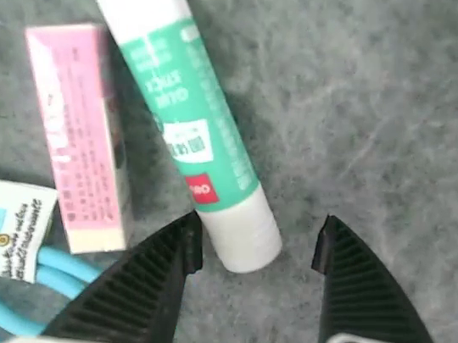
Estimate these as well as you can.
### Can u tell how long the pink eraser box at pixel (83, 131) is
Roughly 5.8 centimeters

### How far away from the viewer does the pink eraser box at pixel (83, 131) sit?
Roughly 9.4 centimeters

